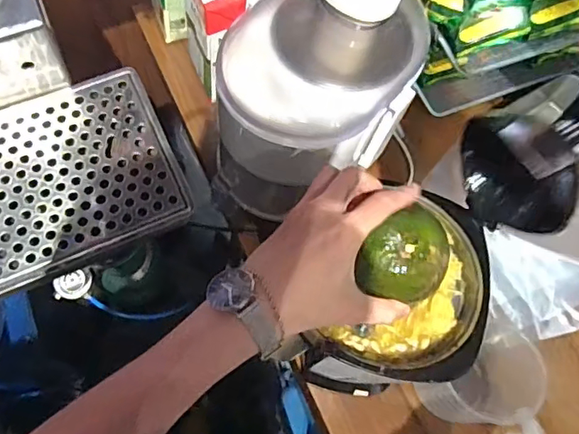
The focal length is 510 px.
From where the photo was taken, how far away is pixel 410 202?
1.269 ft

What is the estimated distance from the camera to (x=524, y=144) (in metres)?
0.32

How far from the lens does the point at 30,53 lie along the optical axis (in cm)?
37.8

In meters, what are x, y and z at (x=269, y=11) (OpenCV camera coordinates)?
(-0.023, -0.224, 0.539)

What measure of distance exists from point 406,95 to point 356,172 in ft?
0.56

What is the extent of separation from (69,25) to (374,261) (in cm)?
63.1

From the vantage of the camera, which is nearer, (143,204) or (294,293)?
(294,293)

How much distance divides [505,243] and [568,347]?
0.13 m

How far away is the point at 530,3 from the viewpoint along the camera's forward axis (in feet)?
1.95

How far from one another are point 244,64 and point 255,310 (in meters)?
0.32

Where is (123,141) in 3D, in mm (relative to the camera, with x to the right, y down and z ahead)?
(-150, -68, 438)

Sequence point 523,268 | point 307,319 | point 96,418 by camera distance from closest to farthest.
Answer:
point 96,418, point 307,319, point 523,268

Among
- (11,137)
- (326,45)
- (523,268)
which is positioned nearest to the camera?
(11,137)

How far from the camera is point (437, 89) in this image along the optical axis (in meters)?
0.74

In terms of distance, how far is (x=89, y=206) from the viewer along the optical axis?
1.348 ft

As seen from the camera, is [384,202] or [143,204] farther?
[143,204]

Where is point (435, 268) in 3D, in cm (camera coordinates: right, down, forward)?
(9.9, 3.3, 38.6)

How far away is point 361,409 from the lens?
2.022ft

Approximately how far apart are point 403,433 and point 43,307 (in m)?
0.73

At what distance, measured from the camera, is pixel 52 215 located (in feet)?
1.33

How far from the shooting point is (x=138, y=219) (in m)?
0.42

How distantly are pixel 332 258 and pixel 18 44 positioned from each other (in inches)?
11.24

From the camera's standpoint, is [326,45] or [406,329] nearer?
[406,329]
